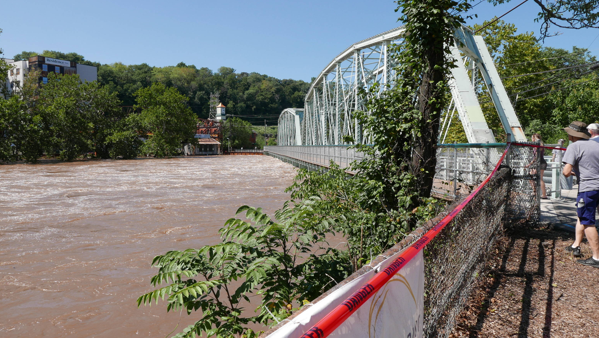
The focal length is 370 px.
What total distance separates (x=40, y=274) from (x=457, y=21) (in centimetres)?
754

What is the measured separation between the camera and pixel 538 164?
6.79 meters

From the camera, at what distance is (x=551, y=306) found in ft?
11.2

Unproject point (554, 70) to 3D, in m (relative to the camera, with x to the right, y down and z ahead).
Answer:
(11.30, -4.38, 16.75)

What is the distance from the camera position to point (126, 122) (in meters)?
53.5

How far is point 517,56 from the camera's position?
27.9 metres

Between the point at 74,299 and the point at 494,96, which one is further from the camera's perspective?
the point at 494,96

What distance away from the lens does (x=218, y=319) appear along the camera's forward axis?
12.9ft

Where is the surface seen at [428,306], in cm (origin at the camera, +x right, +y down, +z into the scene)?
(79, 84, 229)

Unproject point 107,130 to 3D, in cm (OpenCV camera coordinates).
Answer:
(-2612, -528, 5003)

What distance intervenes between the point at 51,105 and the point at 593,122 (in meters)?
57.0

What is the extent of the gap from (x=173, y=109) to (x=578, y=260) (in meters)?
64.0

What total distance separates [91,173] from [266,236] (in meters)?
28.3

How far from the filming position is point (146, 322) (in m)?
4.60

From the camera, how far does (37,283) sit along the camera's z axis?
5.88 meters

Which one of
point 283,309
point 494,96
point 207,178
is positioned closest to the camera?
point 283,309

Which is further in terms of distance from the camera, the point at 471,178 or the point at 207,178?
the point at 207,178

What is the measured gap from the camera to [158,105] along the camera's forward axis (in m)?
62.8

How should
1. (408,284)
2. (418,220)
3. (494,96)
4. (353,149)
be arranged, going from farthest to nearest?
(353,149) → (494,96) → (418,220) → (408,284)

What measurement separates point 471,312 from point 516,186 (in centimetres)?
369

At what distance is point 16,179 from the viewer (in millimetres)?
22373

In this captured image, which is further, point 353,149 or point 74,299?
point 353,149

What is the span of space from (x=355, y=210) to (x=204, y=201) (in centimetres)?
995
